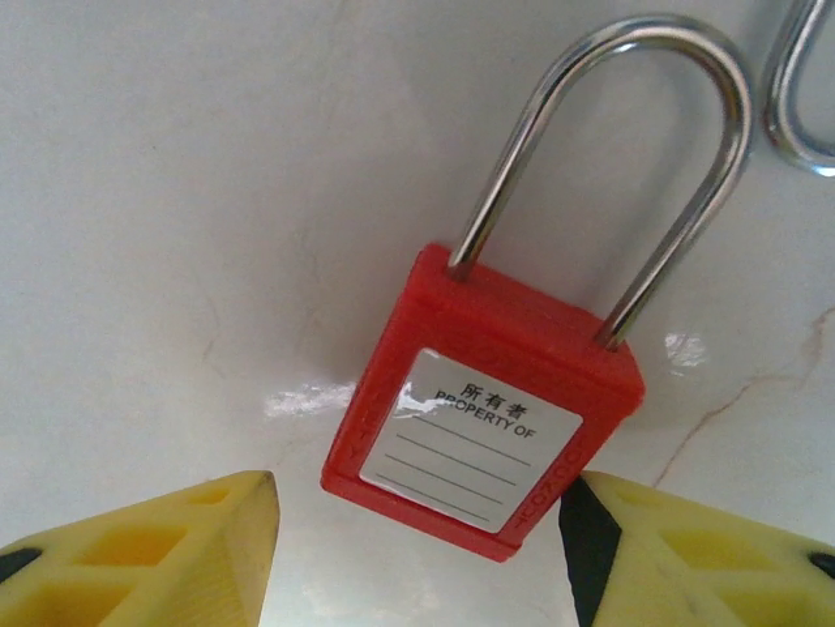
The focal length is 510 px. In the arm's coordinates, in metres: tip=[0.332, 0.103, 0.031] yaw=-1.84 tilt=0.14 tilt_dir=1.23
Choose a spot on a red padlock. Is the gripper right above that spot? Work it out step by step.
Red padlock: at (485, 408)
Spot straight below the gripper: (422, 496)
Error right in the picture ≈ 0.010 m
Error up in the picture ≈ 0.024 m
Picture right, in the arm's axes = (cos(yaw), sin(yaw)) = (cos(-1.84), sin(-1.84)) = (-0.266, -0.964)
Picture up, in the arm's axes = (-sin(yaw), cos(yaw)) = (0.964, -0.266)
Move = error right × picture right + error up × picture up = 0.010 × (-0.266, -0.964) + 0.024 × (0.964, -0.266) = (0.020, -0.016) m
Goal = tip + move = (0.332, 0.103) + (0.020, -0.016) = (0.352, 0.087) m
Length of the move = √(0.020² + (-0.016)²) = 0.026 m
Lined up (within 0.02 m)? 0.026 ≥ 0.02, so no
